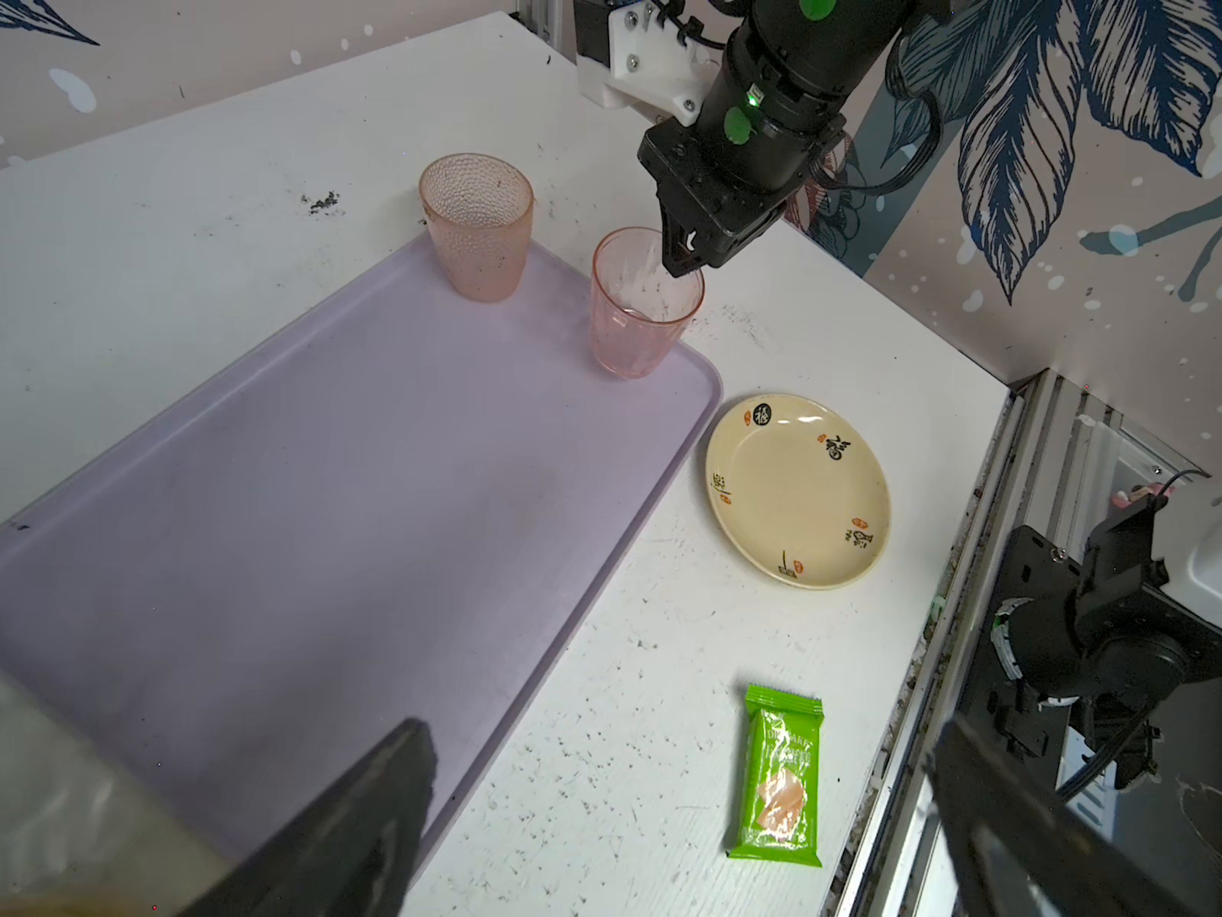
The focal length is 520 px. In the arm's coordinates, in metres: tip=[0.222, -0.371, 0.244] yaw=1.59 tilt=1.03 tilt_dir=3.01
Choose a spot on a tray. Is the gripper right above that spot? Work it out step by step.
Tray: pixel (309, 516)
Going straight down, the gripper lands at: (575, 773)
Gap right in the image ≈ -0.170 m
Gap up in the image ≈ 0.124 m
Image right, in the arm's axes = (cos(yaw), sin(yaw)) = (cos(1.59), sin(1.59)) = (-0.019, 1.000)
Image up, in the arm's axes = (-sin(yaw), cos(yaw)) = (-1.000, -0.019)
Move = gap right × image right + gap up × image up = -0.170 × (-0.019, 1.000) + 0.124 × (-1.000, -0.019) = (-0.121, -0.172) m
Target = tip + move = (0.222, -0.371) + (-0.121, -0.172) = (0.101, -0.543) m
Distance to move = √((-0.121)² + (-0.172)²) = 0.210 m
Lined up (within 0.02 m)? 0.210 ≥ 0.02, so no
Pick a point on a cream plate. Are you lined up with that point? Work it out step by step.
Cream plate: pixel (796, 491)
Going straight down, the gripper lands at: (575, 773)
Gap right in the image ≈ 0.153 m
Gap up in the image ≈ 0.177 m
Image right, in the arm's axes = (cos(yaw), sin(yaw)) = (cos(1.59), sin(1.59)) = (-0.019, 1.000)
Image up, in the arm's axes = (-sin(yaw), cos(yaw)) = (-1.000, -0.019)
Move = gap right × image right + gap up × image up = 0.153 × (-0.019, 1.000) + 0.177 × (-1.000, -0.019) = (-0.180, 0.150) m
Target = tip + move = (0.222, -0.371) + (-0.180, 0.150) = (0.042, -0.221) m
Distance to move = √((-0.180)² + 0.150²) = 0.234 m
Lined up (within 0.02 m)? 0.234 ≥ 0.02, so no
